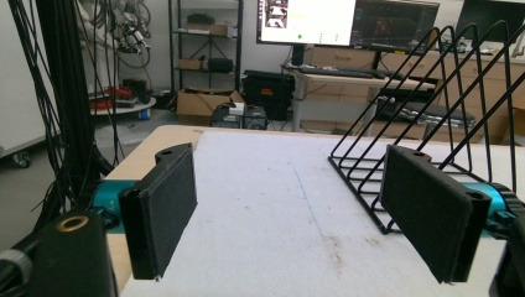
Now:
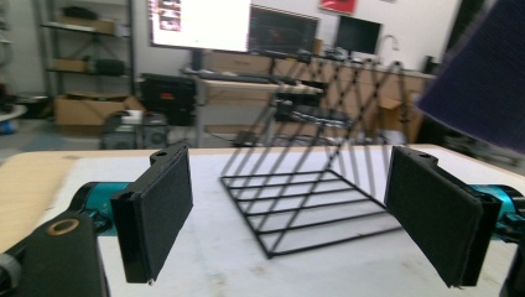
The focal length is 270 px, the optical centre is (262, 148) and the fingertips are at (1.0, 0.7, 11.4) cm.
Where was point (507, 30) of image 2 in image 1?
out of view
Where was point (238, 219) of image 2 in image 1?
[350, 195]
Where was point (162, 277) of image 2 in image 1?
[281, 229]
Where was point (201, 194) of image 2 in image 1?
[310, 169]
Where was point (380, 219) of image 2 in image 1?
out of view
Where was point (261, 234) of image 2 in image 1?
[375, 211]
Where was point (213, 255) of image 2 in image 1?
[327, 221]
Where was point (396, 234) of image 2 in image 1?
out of view
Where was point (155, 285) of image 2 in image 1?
[276, 234]
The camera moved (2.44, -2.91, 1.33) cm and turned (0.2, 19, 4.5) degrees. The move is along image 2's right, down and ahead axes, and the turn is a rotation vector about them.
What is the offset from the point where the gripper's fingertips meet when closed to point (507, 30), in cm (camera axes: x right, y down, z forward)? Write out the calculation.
In image 1: out of view, so can't triangulate
Depth by eye ~ 11.8 cm
Right of the camera = (x - centre x) * depth / focal length = (507 - 262) * 11.8 / 270 = 10.7 cm
Down from the camera = (y - centre y) * depth / focal length = (30 - 148) * 11.8 / 270 = -5.2 cm
Offset = (right, down, depth) - fingertips = (10.7, -5.2, 11.8) - (1.0, 0.7, 11.4) = (9.7, -5.9, 0.4) cm
Would closing now pinch that exact spot? no
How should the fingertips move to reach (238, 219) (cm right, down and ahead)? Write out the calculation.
In image 1: (350, 195)
Lens distortion: small
With the camera's turn undone = (350, 195) rotated by (-0.2, -19, -4.5) degrees = (261, 190)
Disparity in y = 190 - 219 = -29 px
Pixels from centre = 190 - 148 = 42 px
Depth = (focal length * move down - pixels from centre * move ahead) / disparity = (270 * (-2.91) - 42 * 1.33) / (-29) = (-785.7 - 55.86) / (-29) = -841.56 / (-29) = 29.0 cm
Right of the camera = (x - centre x) * depth / focal length = (238 - 262) * 29.0 / 270 = -2.6 cm
Down from the camera = (y - centre y) * depth / focal length = (219 - 148) * 29.0 / 270 = 7.6 cm
Offset = (right, down, depth) - fingertips = (-2.6, 7.6, 29.0) - (1.0, 0.7, 11.4) = (-3.6, 6.9, 17.6) cm
Would closing now pinch that exact spot? no
